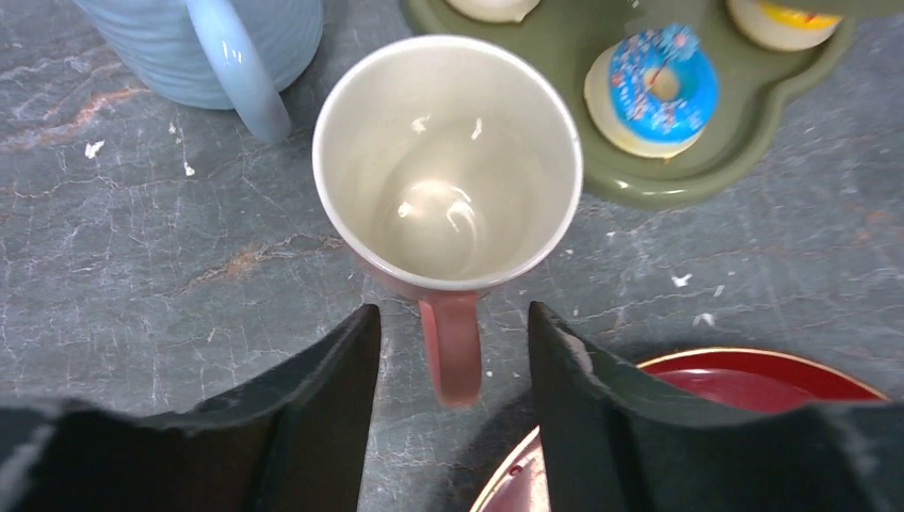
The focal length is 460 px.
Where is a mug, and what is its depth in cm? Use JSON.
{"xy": [450, 162], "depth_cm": 18.3}
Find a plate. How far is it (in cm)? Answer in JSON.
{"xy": [763, 381], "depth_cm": 24.1}
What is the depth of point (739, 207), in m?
0.266
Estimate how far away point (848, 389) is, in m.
0.228
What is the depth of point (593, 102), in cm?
24.5
